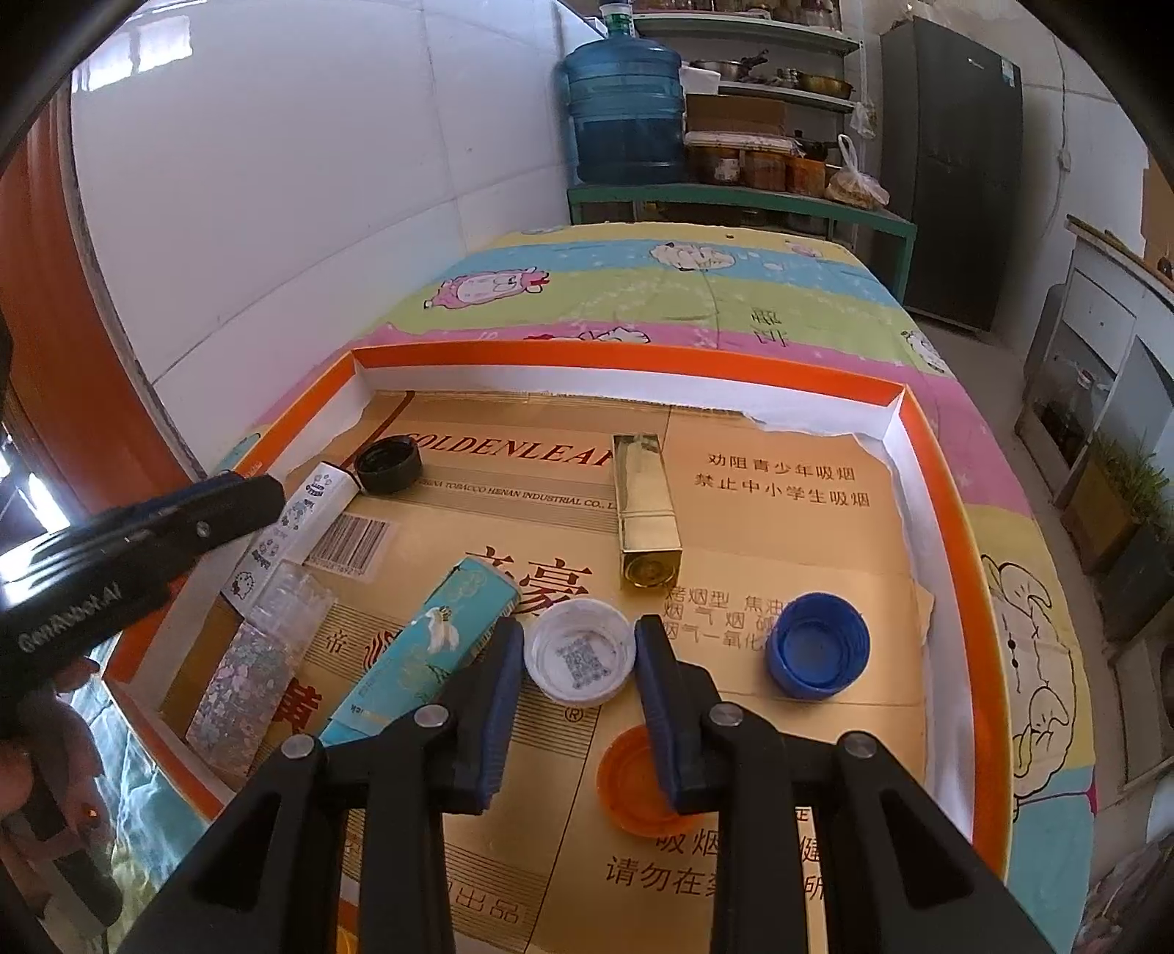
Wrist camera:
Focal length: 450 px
**If I tell a helper to swap the black cap located at <389, 464> with the orange cap located at <635, 786>, in which direction would they carry the orange cap located at <635, 786> across the image, right or left?
Options: left | right**
left

**When the floral box located at <243, 687> is dragged toward the photo's centre, which side of it trails, left or right?
Options: left | right**
left

**If a robot told to pick up whichever of the blue cap located at <819, 646> or the white cap located at <582, 652> is on the left grabbed the wrong one, which did it grab?
Options: the blue cap | the white cap**
the blue cap

**To drag the black cap located at <389, 464> away from the centre of the photo, which way should it be pulled, right or left?
Options: left | right**
left

**Suppose a laser rangefinder on the camera measures both. Which reflection returns later, the blue cap located at <819, 646> or the black cap located at <389, 464>?
Options: the blue cap | the black cap**
the black cap

**If this photo were rotated 90 degrees counterclockwise, would the blue cap located at <819, 646> end up below or above the white cap located at <582, 652>?
Options: above | below**
above

